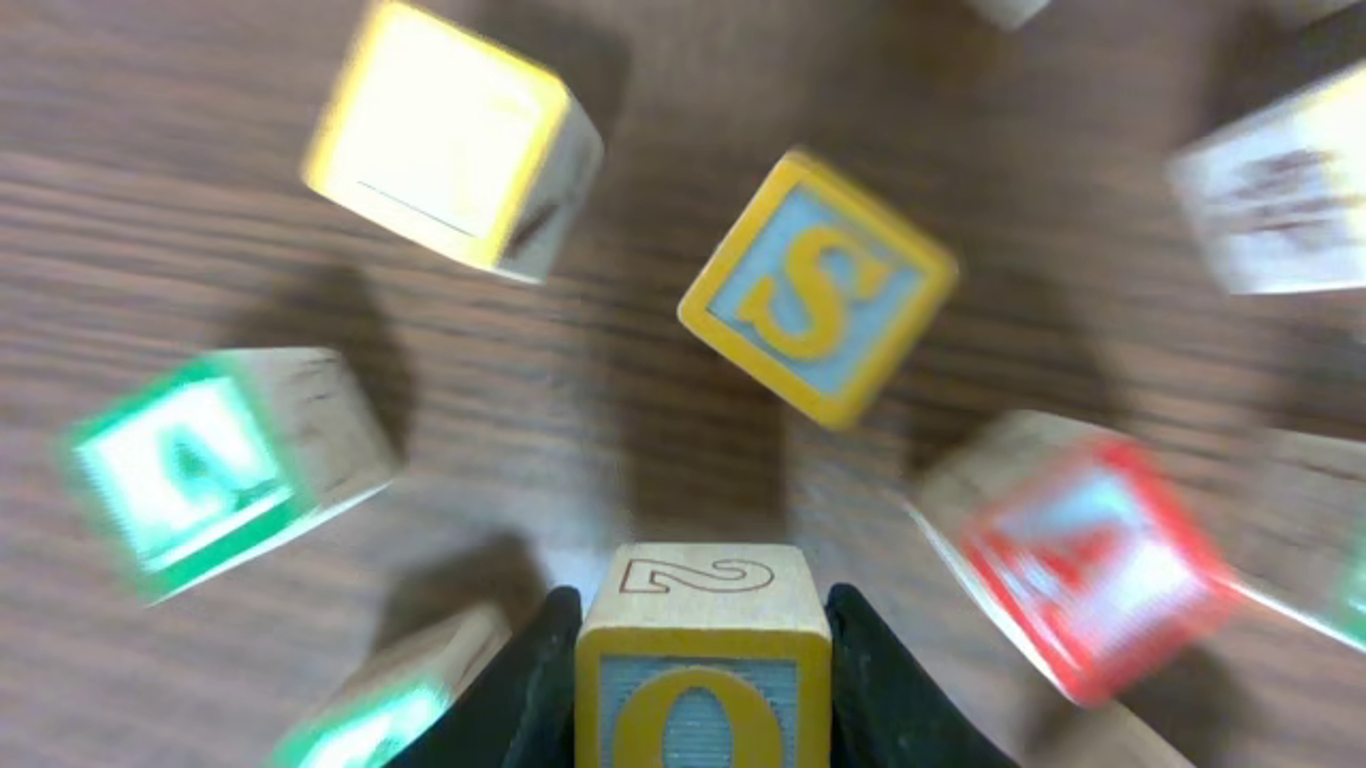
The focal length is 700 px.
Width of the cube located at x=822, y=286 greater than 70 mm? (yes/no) No
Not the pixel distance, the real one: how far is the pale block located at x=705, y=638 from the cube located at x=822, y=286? It comes to 51 mm.
